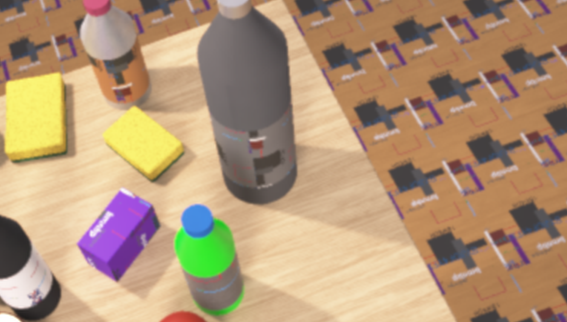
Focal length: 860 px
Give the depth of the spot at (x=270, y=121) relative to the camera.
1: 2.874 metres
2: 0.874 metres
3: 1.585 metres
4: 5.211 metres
2: 0.874 metres
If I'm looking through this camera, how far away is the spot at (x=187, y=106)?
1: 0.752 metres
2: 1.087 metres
2: 1.087 metres
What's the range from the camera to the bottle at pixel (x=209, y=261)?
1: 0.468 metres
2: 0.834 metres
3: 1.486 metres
2: 0.834 metres
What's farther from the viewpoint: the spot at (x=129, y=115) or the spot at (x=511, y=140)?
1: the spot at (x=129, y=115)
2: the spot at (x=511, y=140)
2: the spot at (x=511, y=140)
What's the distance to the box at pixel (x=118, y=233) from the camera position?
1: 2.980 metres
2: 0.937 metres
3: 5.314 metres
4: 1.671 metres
2: 0.937 metres
